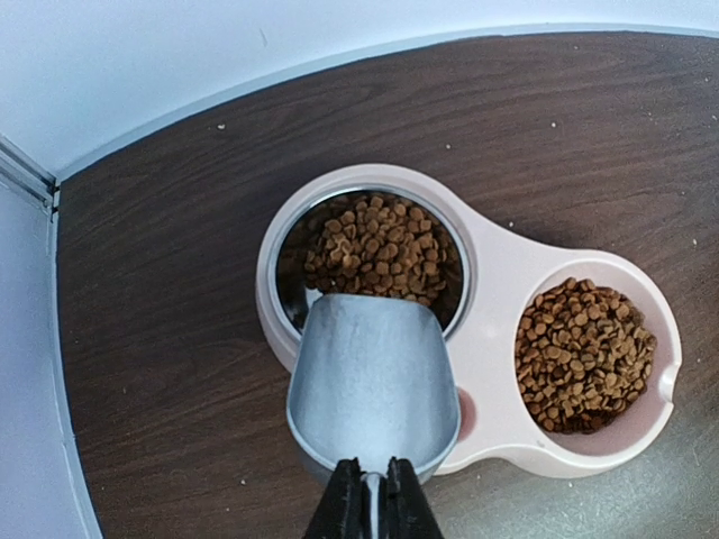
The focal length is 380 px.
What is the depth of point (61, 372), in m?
0.252
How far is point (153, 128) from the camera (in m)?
0.322
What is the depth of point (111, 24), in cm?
22.1
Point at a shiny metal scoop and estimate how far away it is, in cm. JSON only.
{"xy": [373, 399], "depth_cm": 11.1}
